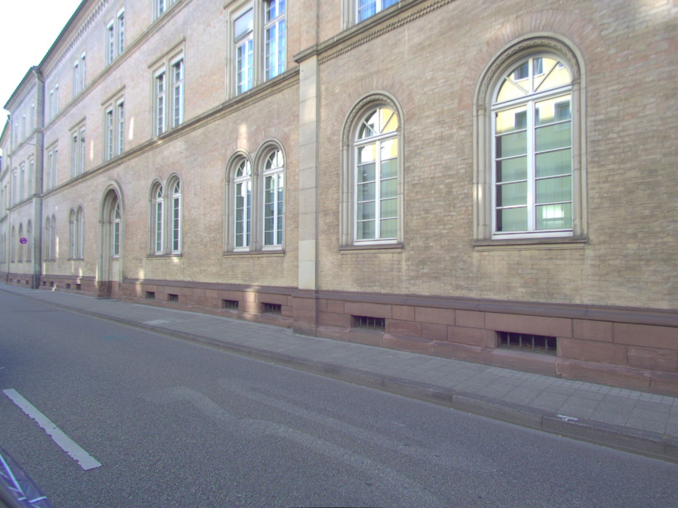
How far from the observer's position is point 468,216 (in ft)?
21.4

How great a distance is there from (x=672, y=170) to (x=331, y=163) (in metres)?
5.55

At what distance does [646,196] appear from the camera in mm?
4988

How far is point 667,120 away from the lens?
4.87 m

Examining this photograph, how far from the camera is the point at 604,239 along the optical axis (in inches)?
208

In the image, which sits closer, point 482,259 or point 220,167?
point 482,259

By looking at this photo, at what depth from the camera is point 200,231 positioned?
12963 mm

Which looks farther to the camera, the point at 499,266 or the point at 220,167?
the point at 220,167

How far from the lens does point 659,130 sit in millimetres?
4912

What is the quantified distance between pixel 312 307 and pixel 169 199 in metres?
8.69

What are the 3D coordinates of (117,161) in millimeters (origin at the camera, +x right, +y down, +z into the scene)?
(-9446, -3815, 17984)

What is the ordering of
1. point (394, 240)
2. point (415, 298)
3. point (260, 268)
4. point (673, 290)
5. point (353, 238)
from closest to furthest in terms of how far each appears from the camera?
point (673, 290), point (415, 298), point (394, 240), point (353, 238), point (260, 268)

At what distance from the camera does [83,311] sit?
576 inches

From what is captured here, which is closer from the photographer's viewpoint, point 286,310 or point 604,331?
point 604,331

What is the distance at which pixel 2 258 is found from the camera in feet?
132

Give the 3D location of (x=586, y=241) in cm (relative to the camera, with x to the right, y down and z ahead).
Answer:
(315, -16, 538)

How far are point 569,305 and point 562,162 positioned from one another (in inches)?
84.9

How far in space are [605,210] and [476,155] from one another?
1919mm

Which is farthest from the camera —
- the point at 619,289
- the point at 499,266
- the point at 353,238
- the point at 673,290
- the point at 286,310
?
the point at 286,310

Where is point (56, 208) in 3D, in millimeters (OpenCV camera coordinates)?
(-16784, -2601, 25097)

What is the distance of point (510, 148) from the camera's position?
681 cm

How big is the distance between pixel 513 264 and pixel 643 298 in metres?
1.56

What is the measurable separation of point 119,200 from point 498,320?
18.4m
